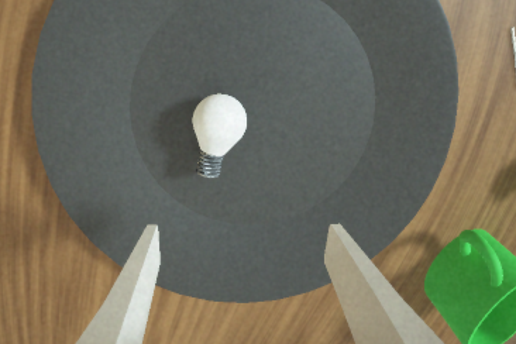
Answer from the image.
1. Is the gap between the fingertips and the mug at (x=478, y=293) smaller than 0.1 m? Return JSON.
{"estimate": false}
2. What's the left/right, up/down, in/out move that gets the jaws onto the bulb at (x=217, y=130)? Give it in metres. Return JSON. Count right and up and forward as positive.
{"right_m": -0.009, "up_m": 0.023, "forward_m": 0.068}
3. How far to the side of the end effector does the plate at (x=261, y=37) lie? Give it in metres. Return JSON. Positive means right.
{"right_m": 0.015}
4. how much further does the gripper need to advance to be level with the plate at (x=261, y=37)
Give it in metres. Return JSON.
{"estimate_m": 0.097}
5. From the gripper's perspective, how far above or below its aim is the plate at (x=261, y=37)? Give it in metres. Return JSON. Count up as positive.
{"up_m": 0.070}
